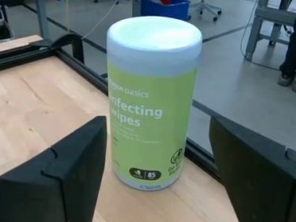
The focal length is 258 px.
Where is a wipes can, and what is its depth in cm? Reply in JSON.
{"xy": [153, 99], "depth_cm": 26.9}
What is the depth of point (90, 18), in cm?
364.3
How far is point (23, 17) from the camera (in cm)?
350.8
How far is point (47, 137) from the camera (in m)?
0.434
